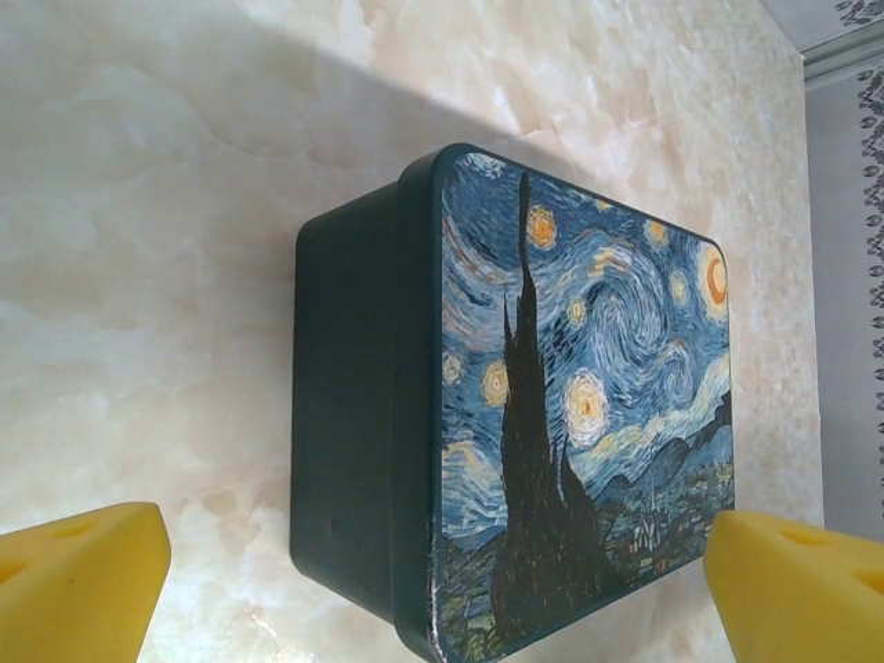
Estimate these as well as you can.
pixel of the teal painted box: (580, 415)
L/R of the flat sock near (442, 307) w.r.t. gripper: not in frame
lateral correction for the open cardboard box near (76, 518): not in the image
